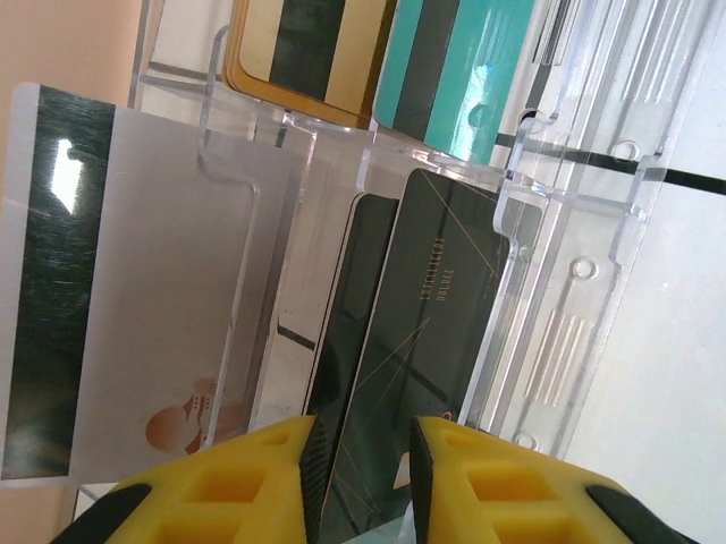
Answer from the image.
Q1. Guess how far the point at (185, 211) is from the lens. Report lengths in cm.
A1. 9.8 cm

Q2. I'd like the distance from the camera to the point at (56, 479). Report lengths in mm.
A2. 103 mm

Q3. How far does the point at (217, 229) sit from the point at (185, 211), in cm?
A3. 0.8 cm

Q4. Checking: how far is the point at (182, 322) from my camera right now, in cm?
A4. 10.4 cm

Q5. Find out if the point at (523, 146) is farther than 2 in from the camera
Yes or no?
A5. yes

